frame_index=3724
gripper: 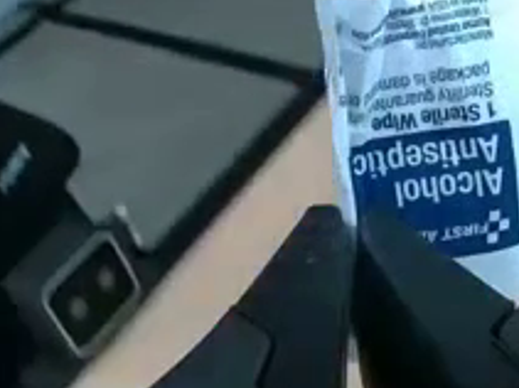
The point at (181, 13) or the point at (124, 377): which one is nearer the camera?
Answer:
the point at (124, 377)
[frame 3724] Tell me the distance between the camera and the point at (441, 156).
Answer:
11.1 cm
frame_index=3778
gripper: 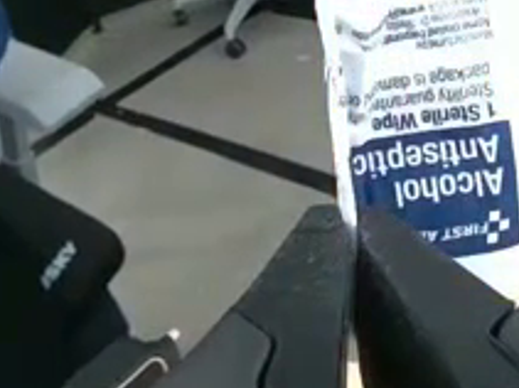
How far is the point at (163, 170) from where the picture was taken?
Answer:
218.4 cm
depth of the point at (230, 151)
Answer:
220.3 cm
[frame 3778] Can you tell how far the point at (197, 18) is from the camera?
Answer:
298.3 cm
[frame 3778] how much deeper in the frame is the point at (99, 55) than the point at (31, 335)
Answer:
199.7 cm
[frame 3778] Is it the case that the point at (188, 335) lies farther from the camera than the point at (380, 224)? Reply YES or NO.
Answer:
YES
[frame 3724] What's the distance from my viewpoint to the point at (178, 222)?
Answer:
43.1 cm
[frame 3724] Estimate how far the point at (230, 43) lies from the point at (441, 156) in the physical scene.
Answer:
204.4 cm
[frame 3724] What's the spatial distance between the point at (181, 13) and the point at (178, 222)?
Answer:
193.0 cm
